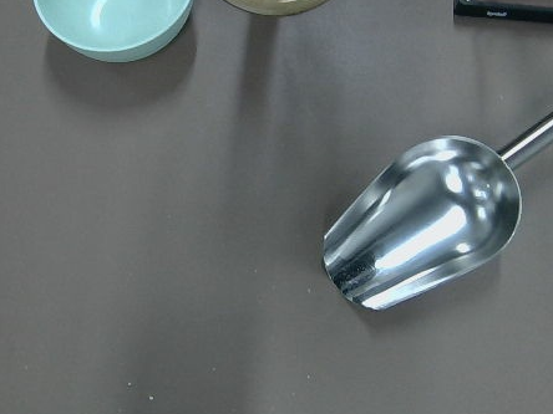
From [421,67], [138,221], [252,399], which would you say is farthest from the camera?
[421,67]

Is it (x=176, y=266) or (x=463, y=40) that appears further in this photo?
(x=463, y=40)

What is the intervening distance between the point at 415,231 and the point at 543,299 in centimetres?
10.9

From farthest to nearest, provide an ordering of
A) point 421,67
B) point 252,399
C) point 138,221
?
1. point 421,67
2. point 138,221
3. point 252,399

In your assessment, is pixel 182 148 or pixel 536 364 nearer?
pixel 536 364

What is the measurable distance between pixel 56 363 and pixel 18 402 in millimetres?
39

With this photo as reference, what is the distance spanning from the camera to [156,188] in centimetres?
46.8

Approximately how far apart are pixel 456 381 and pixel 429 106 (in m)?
0.217

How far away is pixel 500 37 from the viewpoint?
499mm

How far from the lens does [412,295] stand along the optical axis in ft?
1.402

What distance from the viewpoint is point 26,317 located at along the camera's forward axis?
0.443 m

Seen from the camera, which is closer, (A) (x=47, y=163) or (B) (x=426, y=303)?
(B) (x=426, y=303)

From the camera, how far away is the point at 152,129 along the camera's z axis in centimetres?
48.1

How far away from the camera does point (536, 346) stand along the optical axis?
0.436 metres

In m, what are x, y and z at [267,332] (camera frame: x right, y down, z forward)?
(-0.007, 0.095, 0.439)

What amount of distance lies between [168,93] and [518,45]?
0.982 feet

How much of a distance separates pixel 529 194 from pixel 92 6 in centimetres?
39.8

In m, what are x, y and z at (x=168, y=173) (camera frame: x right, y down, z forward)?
(-0.089, -0.028, 0.472)

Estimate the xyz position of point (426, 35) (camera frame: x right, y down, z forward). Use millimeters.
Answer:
(128, -148, 500)

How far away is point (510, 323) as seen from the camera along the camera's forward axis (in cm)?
44.0

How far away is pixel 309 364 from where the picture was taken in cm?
43.4

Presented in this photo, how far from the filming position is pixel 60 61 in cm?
49.8

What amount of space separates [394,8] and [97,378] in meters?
0.394
